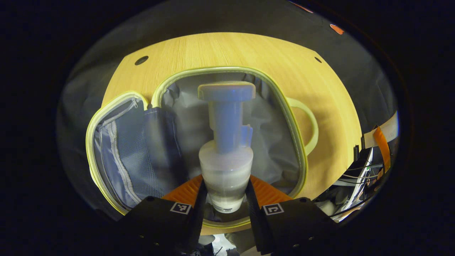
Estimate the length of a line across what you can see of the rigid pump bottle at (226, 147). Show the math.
True size: about 4.4 cm
Edge pixels: (202, 147), (250, 147)
Size in the image = 250 - 202 = 48 px
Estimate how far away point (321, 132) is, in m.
0.263
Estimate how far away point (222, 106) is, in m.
0.072
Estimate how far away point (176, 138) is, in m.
0.183
